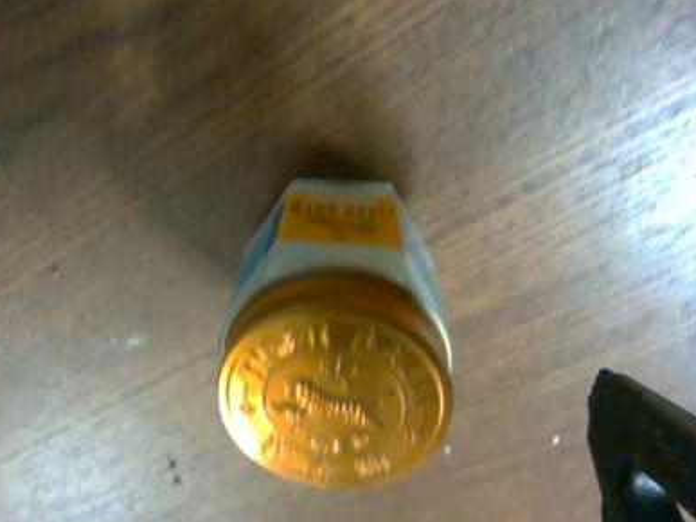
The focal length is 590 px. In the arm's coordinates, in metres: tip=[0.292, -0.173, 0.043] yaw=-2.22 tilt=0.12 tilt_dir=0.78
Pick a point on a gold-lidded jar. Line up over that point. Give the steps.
Gold-lidded jar: pixel (333, 393)
Where the gripper would land: (262, 407)
Offset right in the image ≈ 0.011 m
Offset up in the image ≈ 0.004 m
Image right, in the arm's axes = (cos(yaw), sin(yaw)) = (cos(-2.22), sin(-2.22)) = (-0.605, -0.797)
Image up, in the arm's axes = (-sin(yaw), cos(yaw)) = (0.797, -0.605)
Move = offset right × image right + offset up × image up = 0.011 × (-0.605, -0.797) + 0.004 × (0.797, -0.605) = (-0.003, -0.011) m
Goal = tip + move = (0.292, -0.173) + (-0.003, -0.011) = (0.289, -0.184) m
Length of the move = √((-0.003)² + (-0.011)²) = 0.011 m
Already lined up (within 0.02 m)? 0.011 < 0.02, so yes
